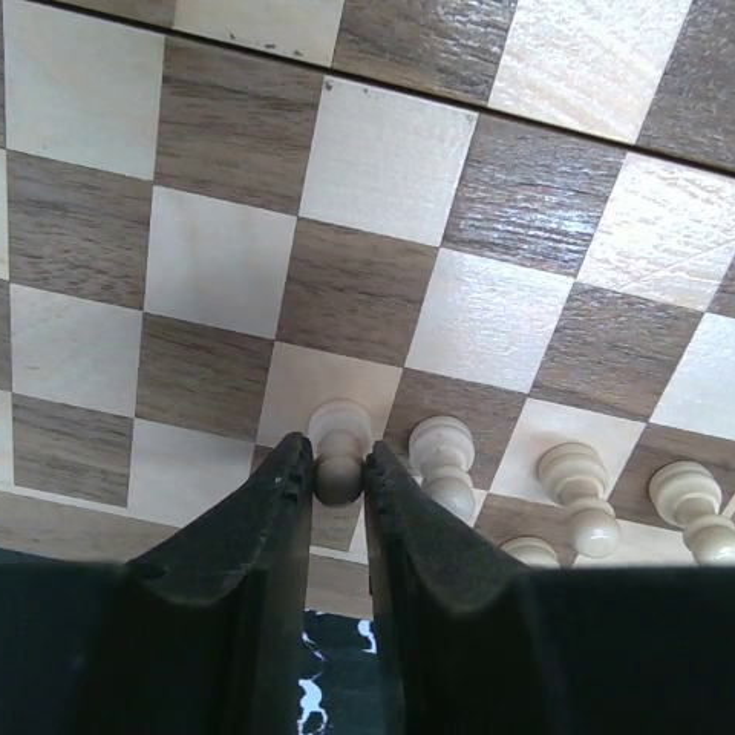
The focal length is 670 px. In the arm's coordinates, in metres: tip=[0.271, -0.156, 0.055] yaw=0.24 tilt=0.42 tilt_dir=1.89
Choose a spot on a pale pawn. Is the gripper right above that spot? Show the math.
Pale pawn: at (340, 424)
Going straight down, the gripper lands at: (335, 452)
Error right in the image ≈ 0.001 m
Error up in the image ≈ 0.003 m
Image right, in the arm's axes = (cos(yaw), sin(yaw)) = (cos(0.24), sin(0.24)) = (0.971, 0.238)
Image up, in the arm's axes = (-sin(yaw), cos(yaw)) = (-0.238, 0.971)
Move = error right · image right + error up · image up = 0.001 · (0.971, 0.238) + 0.003 · (-0.238, 0.971) = (0.000, 0.003) m
Goal = tip + move = (0.271, -0.156) + (0.000, 0.003) = (0.271, -0.153) m
Length of the move = √(0.000² + 0.003²) = 0.003 m
Lined up (within 0.02 m)? 0.003 < 0.02, so yes
